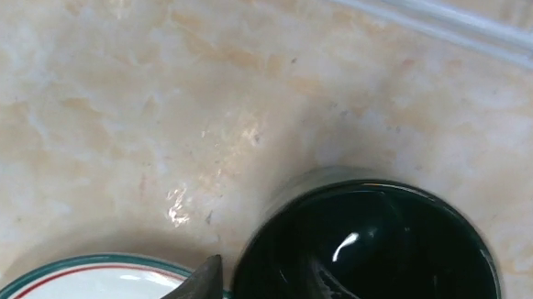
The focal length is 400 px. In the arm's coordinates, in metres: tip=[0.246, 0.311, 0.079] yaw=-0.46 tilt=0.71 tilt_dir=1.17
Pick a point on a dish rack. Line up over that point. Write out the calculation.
Dish rack: pixel (519, 45)
Spot straight below the gripper: (262, 262)
Error right in the image ≈ 0.119 m
Error up in the image ≈ 0.093 m
Image right, in the arm's axes = (cos(yaw), sin(yaw)) = (cos(-0.46), sin(-0.46)) = (0.896, -0.444)
Image up, in the arm's axes = (-sin(yaw), cos(yaw)) = (0.444, 0.896)
Move = error right × image right + error up × image up = 0.119 × (0.896, -0.444) + 0.093 × (0.444, 0.896) = (0.148, 0.030) m
Goal = tip + move = (0.246, 0.311) + (0.148, 0.030) = (0.394, 0.341) m
Distance to move = √(0.148² + 0.030²) = 0.151 m
Already lined up (within 0.02 m)? 0.151 ≥ 0.02, so no
